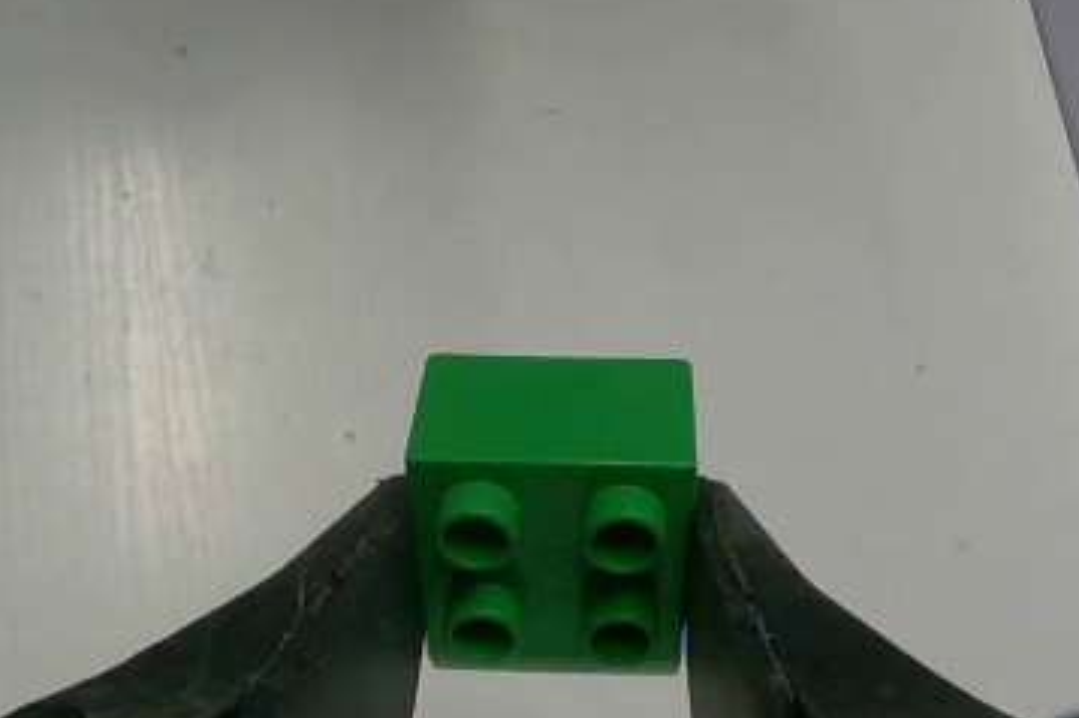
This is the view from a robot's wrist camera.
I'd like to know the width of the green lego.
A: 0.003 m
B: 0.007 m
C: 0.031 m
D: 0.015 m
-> C
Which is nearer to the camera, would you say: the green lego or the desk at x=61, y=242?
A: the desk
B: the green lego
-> B
